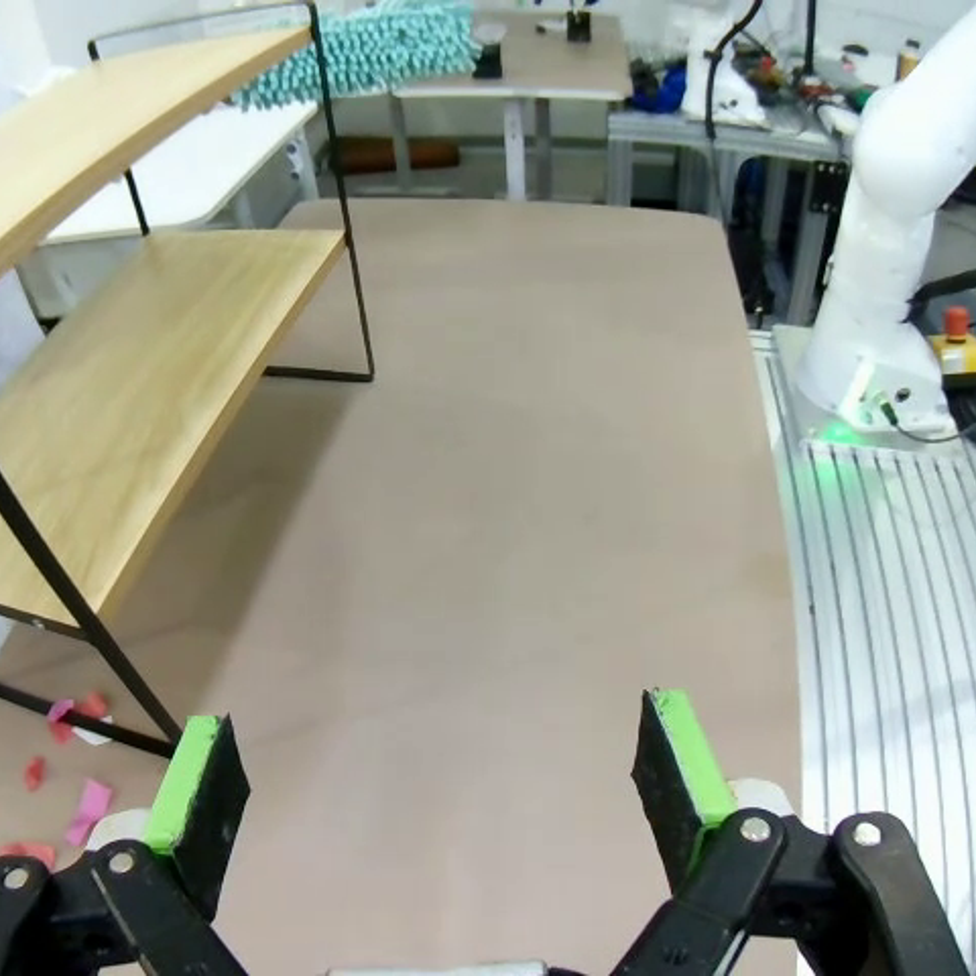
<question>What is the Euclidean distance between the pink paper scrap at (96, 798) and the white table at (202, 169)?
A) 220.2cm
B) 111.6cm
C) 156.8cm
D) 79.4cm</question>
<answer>B</answer>
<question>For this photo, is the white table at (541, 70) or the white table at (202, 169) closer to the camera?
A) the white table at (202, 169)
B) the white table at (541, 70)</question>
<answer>A</answer>
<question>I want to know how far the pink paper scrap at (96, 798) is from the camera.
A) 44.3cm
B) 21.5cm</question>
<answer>A</answer>
